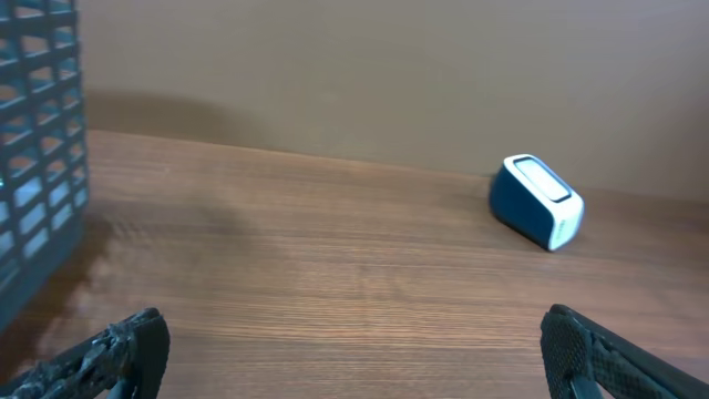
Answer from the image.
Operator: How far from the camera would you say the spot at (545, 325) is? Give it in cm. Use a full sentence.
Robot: In this image, the depth of the spot at (545, 325) is roughly 8.3 centimetres.
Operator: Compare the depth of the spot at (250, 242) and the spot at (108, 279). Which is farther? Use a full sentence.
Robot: Comparing the spot at (108, 279) and the spot at (250, 242), the more distant object is the spot at (250, 242).
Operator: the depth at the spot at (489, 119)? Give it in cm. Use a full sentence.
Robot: The camera depth at the spot at (489, 119) is 62.1 centimetres.
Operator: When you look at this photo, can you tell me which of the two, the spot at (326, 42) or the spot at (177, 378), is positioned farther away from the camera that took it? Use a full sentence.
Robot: Looking at the spot at (326, 42) and the spot at (177, 378), the one further back is the spot at (326, 42).
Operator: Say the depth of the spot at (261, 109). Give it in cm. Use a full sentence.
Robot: The spot at (261, 109) is at a depth of 57.7 centimetres.
